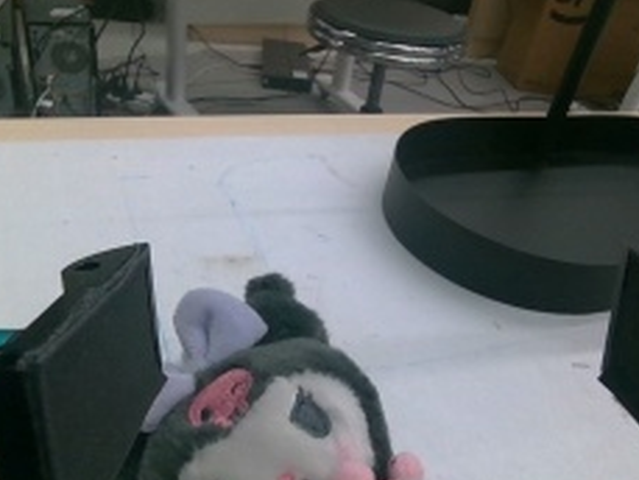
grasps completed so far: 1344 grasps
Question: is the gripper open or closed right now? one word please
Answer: open

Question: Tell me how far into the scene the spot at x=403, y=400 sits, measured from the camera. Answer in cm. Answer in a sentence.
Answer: In camera coordinates, the spot at x=403, y=400 has a depth of 22.6 cm.

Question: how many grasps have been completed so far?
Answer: 1344 grasps have been completed so far.

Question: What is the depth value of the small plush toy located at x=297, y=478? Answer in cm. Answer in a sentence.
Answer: Looking through the camera, the small plush toy located at x=297, y=478 is about 12.7 cm away.

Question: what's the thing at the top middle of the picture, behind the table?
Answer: it's a round stool with a dark seat and a shiny metal rim.

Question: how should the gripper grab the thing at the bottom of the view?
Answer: gently, around its soft head

